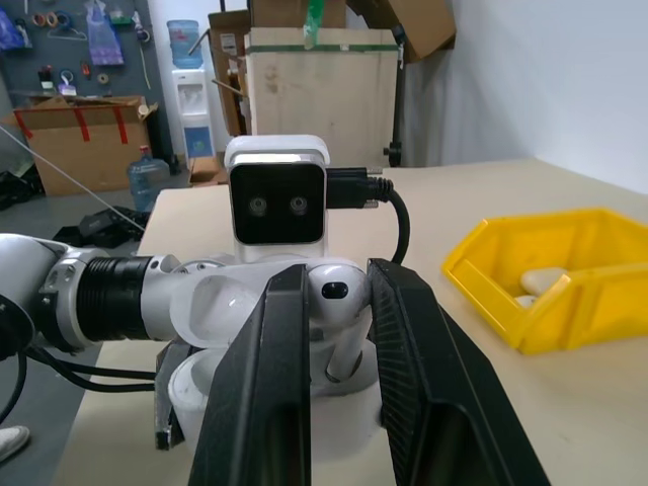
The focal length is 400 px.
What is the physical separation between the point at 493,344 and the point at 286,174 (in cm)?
24.6

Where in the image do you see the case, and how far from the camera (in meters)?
[582,294], 0.283 meters

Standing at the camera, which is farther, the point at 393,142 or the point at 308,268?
the point at 393,142

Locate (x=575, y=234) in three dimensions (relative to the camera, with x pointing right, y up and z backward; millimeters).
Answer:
(257, 9, -398)

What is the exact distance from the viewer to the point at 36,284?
0.233 metres

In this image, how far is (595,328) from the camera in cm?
30.6

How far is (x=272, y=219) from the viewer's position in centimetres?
17.4

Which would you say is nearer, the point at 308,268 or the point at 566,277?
the point at 308,268

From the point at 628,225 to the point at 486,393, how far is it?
41.4 centimetres

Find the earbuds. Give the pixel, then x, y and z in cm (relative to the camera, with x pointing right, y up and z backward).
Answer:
(332, 302), at (0.3, -1.4, -9.6)

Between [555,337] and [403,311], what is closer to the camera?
[403,311]

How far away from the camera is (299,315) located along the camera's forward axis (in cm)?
7.2

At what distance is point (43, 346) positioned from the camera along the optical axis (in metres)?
0.243

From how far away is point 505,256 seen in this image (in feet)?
1.265

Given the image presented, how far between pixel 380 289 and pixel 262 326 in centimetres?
3.0

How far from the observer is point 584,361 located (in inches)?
11.80

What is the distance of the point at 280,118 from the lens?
105.8 centimetres

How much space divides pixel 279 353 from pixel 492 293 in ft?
0.985

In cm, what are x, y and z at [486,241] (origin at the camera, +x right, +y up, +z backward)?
(15.7, 0.1, -37.5)
